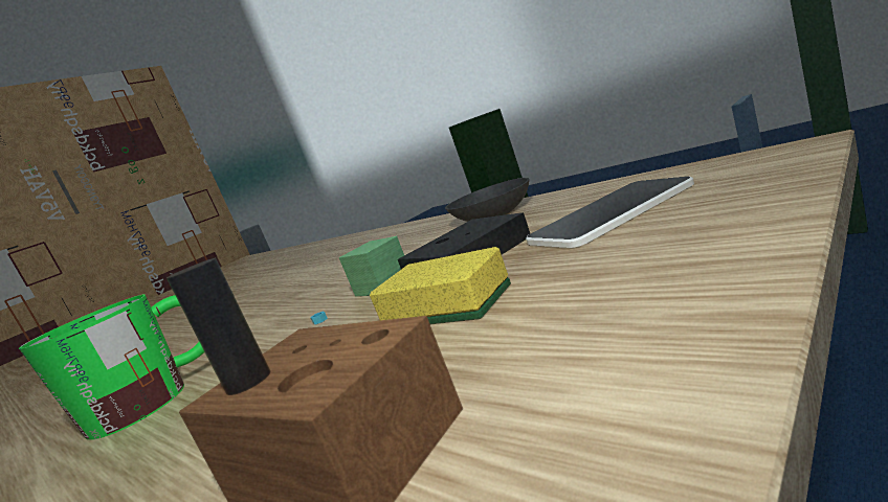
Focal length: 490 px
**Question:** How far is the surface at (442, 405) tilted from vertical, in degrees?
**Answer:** About 0°

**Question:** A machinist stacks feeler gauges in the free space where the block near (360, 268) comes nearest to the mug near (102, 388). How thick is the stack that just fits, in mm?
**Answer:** About 123 millimetres

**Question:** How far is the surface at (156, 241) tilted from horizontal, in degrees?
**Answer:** About 90°

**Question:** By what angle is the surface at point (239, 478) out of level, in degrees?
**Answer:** About 90°

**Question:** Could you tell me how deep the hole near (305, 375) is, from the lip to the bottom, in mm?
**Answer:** About 5 millimetres

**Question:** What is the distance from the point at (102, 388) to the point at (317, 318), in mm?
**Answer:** About 167 millimetres

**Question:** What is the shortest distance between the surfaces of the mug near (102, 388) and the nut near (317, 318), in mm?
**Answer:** About 80 millimetres

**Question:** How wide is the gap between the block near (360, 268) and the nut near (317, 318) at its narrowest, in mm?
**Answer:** About 43 millimetres

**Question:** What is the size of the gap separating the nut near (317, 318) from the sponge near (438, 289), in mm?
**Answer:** About 97 millimetres

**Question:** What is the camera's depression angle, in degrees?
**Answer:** About 13°

